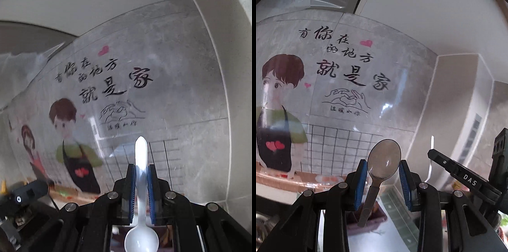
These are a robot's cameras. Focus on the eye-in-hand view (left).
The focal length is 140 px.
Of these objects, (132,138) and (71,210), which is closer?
(71,210)

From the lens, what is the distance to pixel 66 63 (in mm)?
421

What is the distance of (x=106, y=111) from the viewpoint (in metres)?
0.405

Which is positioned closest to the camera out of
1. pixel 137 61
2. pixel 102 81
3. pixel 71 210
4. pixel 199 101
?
pixel 71 210

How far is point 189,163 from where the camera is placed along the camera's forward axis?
0.348 metres

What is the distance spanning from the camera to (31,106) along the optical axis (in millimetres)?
573

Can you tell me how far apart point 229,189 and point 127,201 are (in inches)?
16.41

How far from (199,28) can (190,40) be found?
0.156 ft

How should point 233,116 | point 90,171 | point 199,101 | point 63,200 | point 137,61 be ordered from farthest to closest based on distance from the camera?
point 63,200
point 90,171
point 137,61
point 199,101
point 233,116

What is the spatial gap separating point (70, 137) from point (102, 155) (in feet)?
0.504

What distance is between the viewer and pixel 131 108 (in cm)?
37.1

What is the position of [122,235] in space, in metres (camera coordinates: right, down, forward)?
(-0.021, 0.313, 0.305)

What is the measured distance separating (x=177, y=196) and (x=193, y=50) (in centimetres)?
32.9

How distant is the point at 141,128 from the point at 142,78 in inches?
5.34

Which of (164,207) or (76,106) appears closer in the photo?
(164,207)

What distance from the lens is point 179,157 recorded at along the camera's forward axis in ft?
1.167

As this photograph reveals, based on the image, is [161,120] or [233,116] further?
[161,120]

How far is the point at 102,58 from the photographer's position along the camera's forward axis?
366 millimetres

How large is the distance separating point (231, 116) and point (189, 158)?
162 mm

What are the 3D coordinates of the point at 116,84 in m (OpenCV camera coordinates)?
(-0.027, -0.115, 0.370)

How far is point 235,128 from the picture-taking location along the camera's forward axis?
24.6 centimetres

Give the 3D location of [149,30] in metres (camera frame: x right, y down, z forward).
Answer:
(0.052, -0.251, 0.296)

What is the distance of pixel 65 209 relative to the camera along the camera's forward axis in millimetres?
63
